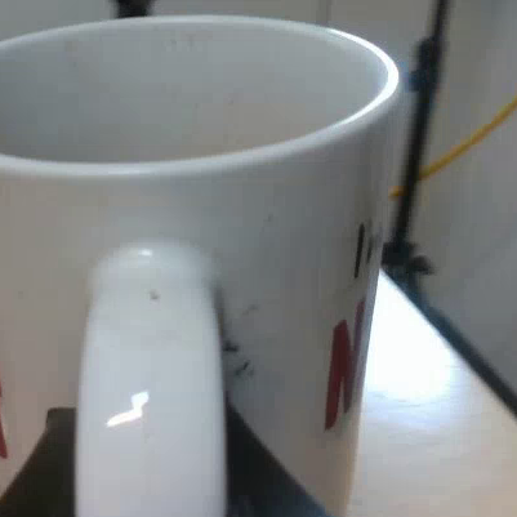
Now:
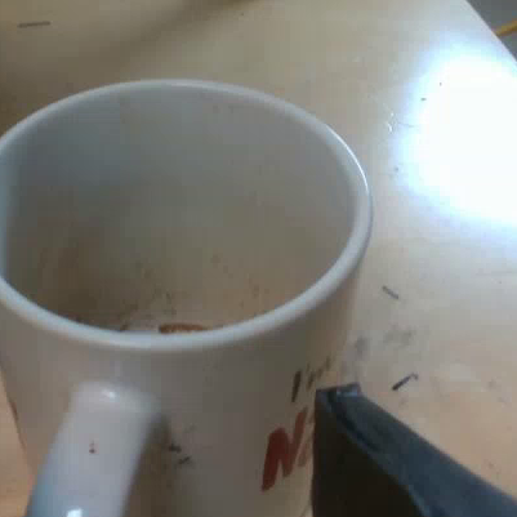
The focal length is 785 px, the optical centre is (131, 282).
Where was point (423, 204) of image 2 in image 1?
hidden
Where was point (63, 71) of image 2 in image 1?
out of view
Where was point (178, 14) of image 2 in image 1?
hidden
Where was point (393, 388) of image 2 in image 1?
hidden
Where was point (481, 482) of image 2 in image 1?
on the gripper
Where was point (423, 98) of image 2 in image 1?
hidden
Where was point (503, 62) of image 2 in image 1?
hidden
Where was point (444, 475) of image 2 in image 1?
on the gripper
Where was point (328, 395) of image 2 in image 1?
on the gripper
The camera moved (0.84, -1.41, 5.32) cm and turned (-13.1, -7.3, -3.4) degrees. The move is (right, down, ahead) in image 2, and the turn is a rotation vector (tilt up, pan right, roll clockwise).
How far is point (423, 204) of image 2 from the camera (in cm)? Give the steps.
Same point in image 1: hidden, so can't triangulate
Depth by eye ≈ 30.3 cm
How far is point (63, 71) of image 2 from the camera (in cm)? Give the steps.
Same point in image 1: out of view, so can't triangulate
Depth by eye ≈ 37.9 cm
